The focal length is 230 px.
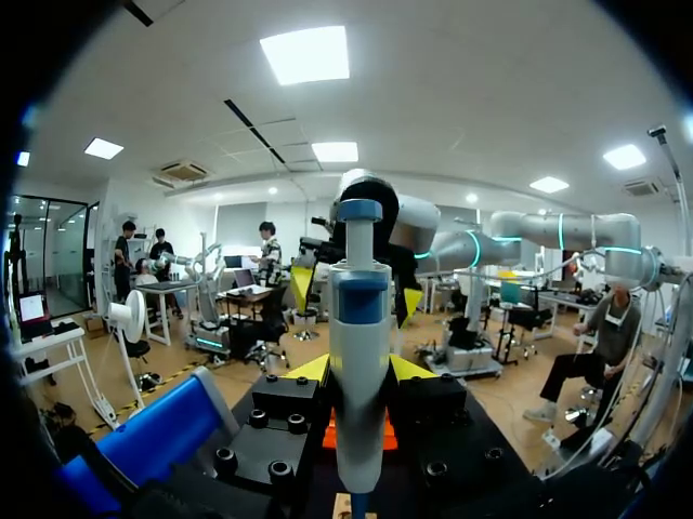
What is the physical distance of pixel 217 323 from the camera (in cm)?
235.3

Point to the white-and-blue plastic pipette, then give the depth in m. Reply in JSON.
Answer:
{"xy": [360, 325], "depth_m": 0.075}

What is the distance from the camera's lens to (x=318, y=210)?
206.22 inches

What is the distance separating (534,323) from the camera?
222.9 cm

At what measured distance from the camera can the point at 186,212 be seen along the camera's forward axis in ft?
14.570

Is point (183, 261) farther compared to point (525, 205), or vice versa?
point (525, 205)

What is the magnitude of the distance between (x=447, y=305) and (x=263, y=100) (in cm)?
460.6

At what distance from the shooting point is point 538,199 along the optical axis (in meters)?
3.480

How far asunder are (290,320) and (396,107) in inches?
135.66

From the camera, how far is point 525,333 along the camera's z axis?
3082 mm

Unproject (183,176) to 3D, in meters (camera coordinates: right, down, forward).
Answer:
(-3.067, -1.661, 2.950)

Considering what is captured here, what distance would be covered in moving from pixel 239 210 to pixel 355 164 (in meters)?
3.635

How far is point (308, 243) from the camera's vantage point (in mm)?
248

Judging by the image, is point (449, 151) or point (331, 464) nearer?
point (331, 464)

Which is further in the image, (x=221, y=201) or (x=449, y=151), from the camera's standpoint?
(x=221, y=201)

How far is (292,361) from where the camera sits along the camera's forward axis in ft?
7.641

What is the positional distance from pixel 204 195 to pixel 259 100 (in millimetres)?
3496

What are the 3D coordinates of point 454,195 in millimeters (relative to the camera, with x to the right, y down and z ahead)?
(1996, -1554, 4262)
